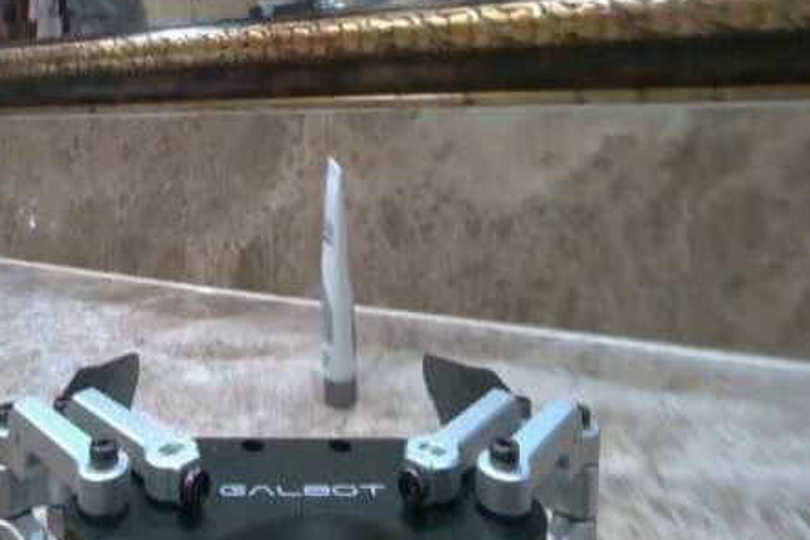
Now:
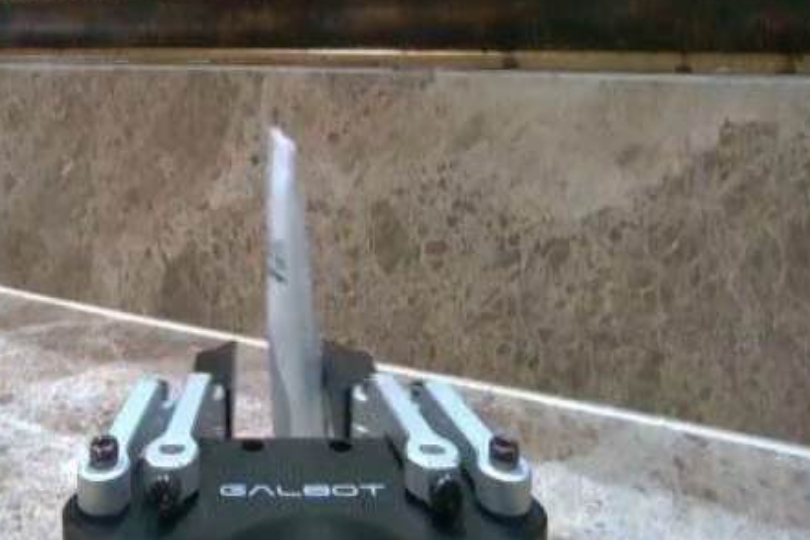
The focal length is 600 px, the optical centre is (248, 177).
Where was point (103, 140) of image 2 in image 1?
[192, 165]
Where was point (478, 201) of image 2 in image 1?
[452, 194]
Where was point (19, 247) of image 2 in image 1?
[131, 244]
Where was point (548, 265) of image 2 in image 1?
[499, 235]
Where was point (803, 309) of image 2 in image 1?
[662, 256]
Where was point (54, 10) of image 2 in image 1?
[154, 76]
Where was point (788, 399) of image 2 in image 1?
[657, 315]
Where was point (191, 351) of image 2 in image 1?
[261, 309]
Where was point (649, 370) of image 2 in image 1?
[568, 301]
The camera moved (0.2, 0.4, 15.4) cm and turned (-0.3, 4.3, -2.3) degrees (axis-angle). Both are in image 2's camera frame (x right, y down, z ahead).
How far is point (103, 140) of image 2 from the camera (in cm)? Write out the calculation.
Same point in image 1: (192, 165)
Lens distortion: small, but non-square pixels can throw off triangulation
Depth by eye ≈ 38.0 cm
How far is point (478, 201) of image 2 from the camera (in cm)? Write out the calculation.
Same point in image 1: (452, 194)
Lens distortion: small
With the camera's turn undone = (452, 194) rotated by (0.3, -4.3, 2.3) degrees = (402, 198)
Parallax in x = 402 − 478 = -76 px
Pixels from centre = 402 − 248 = 154 px
Depth = (focal length × move right − pixels from centre × move ahead) ÷ parallax = (600 × 0.2 − 154 × 15.4) ÷ (-76) = (120 − 2371.6) ÷ (-76) = -2251.6 ÷ (-76) = 29.6 cm
